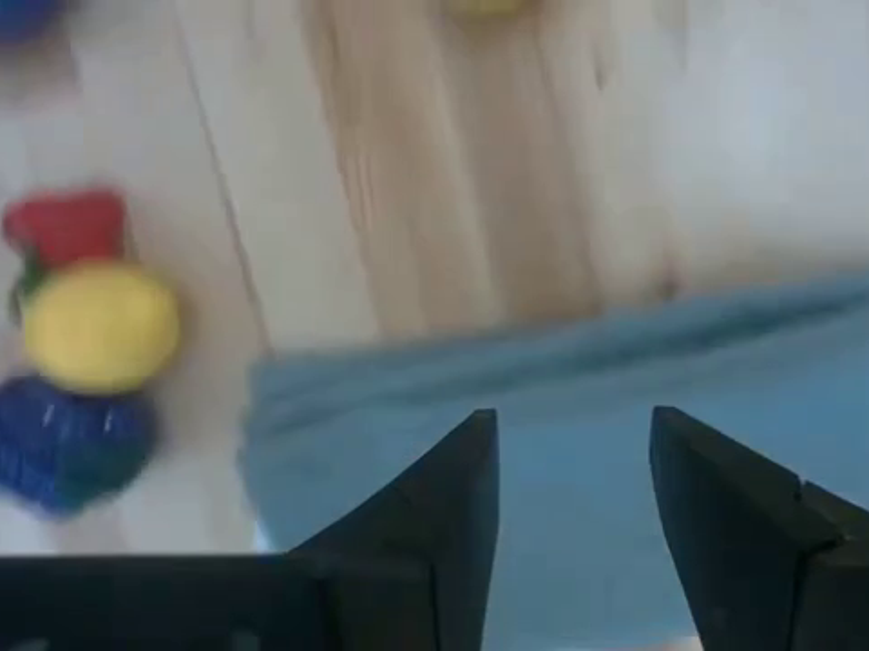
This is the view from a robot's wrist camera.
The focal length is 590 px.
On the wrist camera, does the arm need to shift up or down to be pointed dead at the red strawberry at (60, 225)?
Up, as the camera sees it.
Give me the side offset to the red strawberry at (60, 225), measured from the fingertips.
171 millimetres to the left, roughly.
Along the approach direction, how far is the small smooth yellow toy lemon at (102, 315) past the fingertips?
Close to 85 millimetres.
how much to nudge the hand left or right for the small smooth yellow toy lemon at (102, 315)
About 149 millimetres to the left.
